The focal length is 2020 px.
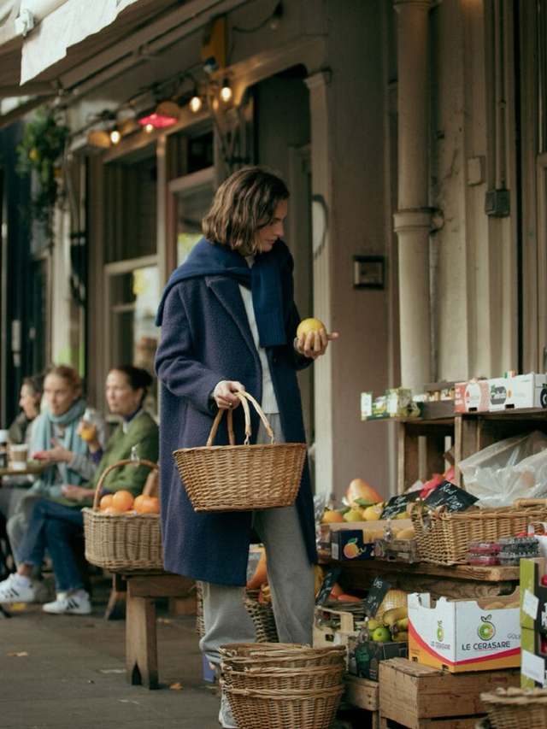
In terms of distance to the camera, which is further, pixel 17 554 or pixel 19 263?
pixel 19 263

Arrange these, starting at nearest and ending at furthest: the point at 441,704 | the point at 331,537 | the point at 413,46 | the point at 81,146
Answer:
1. the point at 441,704
2. the point at 331,537
3. the point at 413,46
4. the point at 81,146

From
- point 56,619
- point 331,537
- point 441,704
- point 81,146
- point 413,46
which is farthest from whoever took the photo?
point 81,146

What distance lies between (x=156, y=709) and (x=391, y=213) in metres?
4.97

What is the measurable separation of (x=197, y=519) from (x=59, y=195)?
12420mm

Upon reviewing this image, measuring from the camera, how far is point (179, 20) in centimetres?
1116

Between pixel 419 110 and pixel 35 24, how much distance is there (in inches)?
87.5

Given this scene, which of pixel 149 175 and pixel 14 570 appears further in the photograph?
pixel 149 175

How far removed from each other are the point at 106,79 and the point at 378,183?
132 inches

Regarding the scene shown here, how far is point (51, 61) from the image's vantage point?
937 cm

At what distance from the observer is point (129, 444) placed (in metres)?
12.4

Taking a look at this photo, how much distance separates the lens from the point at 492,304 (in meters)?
10.3

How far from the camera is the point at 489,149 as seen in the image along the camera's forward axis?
10.3m

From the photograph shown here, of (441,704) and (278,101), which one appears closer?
(441,704)

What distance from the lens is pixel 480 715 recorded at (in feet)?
22.4

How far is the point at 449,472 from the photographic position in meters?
9.57

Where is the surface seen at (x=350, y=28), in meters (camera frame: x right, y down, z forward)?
(0.48, -2.09, 12.57)

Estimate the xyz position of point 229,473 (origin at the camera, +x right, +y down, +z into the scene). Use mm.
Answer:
(-147, 362, 6731)

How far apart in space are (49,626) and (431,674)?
19.3 ft

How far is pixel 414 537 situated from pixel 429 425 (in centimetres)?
229

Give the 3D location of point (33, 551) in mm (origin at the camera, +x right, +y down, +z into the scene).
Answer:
(-1573, 1228, 13232)

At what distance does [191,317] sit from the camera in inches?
290

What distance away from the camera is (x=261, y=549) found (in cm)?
946
